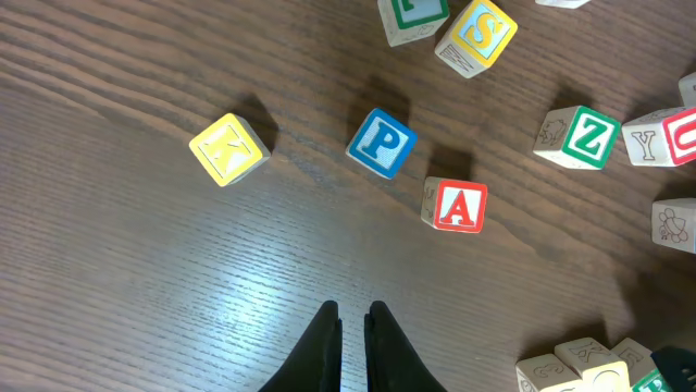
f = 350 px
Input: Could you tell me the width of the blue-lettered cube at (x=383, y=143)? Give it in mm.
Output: 31 millimeters
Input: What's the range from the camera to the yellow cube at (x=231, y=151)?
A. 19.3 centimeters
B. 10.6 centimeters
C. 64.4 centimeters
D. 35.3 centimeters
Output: A
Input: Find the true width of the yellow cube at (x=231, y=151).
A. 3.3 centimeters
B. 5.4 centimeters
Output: A
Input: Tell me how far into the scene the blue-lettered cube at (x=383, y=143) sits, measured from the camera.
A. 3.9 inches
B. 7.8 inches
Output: B
